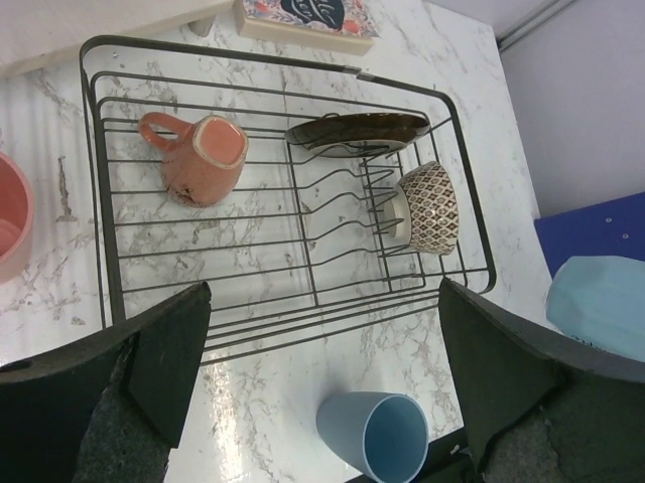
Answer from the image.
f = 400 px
To push the pink mug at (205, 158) toward the blue cup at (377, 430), should I put my hand on the left or right side of the pink mug, as seen from the camera?
Options: left | right
Answer: left
If the arm must grab whichever item is horizontally nearer the left edge of the image, which does it take, the pink mug or the blue cup?
Options: the pink mug | the blue cup
Answer: the pink mug
